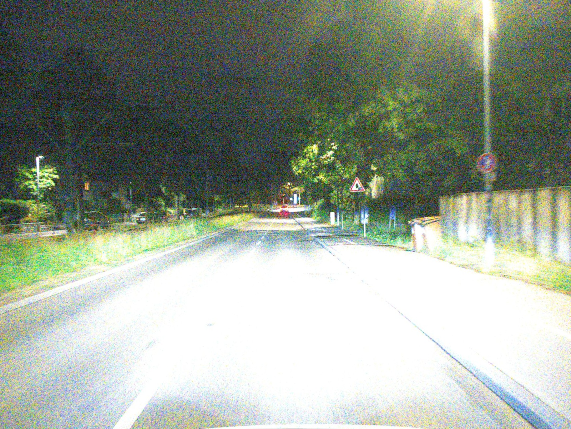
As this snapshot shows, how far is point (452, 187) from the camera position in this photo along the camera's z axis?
92.6 feet

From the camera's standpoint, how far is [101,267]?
47.9 ft

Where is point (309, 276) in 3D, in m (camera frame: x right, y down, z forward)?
(0.57, 1.42, 13.83)

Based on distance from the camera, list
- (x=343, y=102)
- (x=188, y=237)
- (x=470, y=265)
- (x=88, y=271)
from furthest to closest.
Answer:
(x=188, y=237)
(x=343, y=102)
(x=470, y=265)
(x=88, y=271)

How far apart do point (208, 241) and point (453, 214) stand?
587 inches

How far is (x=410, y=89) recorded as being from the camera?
73.0 feet

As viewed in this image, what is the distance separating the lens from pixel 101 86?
43191 millimetres

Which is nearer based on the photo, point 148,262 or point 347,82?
point 148,262

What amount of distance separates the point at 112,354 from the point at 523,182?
65.9ft

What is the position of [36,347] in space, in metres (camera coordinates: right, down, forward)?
(-2.81, 1.43, 6.55)

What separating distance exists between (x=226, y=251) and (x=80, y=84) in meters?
24.7

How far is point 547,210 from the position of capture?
38.5ft

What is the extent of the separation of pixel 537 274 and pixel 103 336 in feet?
26.4

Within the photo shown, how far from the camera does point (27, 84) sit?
2751 cm

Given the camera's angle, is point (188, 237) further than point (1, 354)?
Yes

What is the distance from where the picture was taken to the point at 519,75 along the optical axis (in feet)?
74.5

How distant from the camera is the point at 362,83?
24289 millimetres

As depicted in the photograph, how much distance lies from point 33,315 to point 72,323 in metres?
1.02

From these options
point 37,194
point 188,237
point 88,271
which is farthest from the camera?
point 37,194

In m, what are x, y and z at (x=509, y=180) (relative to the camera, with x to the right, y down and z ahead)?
(9.37, -1.36, 24.02)

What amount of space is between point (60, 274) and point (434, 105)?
1922 centimetres

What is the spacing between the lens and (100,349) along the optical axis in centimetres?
648

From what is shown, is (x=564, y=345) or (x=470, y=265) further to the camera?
(x=470, y=265)
